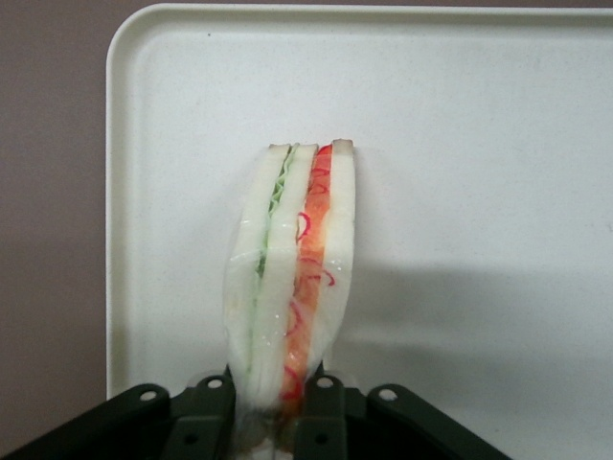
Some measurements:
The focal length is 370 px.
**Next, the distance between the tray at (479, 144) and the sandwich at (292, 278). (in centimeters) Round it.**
13 cm.

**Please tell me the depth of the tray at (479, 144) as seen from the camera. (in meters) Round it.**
0.20 m.

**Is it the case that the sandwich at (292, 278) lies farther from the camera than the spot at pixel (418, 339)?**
No.

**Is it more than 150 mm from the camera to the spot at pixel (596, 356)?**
Yes.

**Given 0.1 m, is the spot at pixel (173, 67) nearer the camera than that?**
No.

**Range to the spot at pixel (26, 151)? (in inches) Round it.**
9 in.

